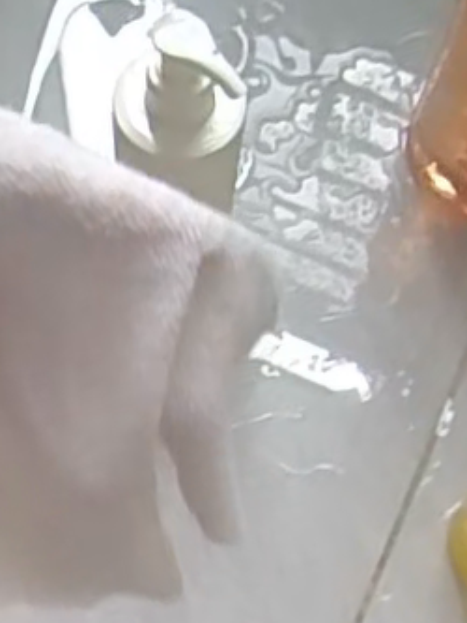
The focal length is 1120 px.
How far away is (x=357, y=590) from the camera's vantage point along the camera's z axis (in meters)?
0.484

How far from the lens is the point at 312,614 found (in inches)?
18.77

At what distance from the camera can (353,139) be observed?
0.574m

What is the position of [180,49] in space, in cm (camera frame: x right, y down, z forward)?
(-1.9, -9.1, 40.2)

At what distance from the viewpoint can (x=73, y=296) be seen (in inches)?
9.47

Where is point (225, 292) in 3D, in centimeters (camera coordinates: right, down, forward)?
(-0.2, -0.4, 24.0)

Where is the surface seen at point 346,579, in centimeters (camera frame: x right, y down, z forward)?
(4.9, 11.7, 48.5)

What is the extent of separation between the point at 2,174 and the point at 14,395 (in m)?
0.053

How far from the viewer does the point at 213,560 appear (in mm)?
476

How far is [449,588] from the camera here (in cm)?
48.5

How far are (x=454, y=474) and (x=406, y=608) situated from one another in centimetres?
6.6

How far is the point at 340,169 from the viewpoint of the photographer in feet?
1.873

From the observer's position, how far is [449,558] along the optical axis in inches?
19.25

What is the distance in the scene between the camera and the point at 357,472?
501 millimetres
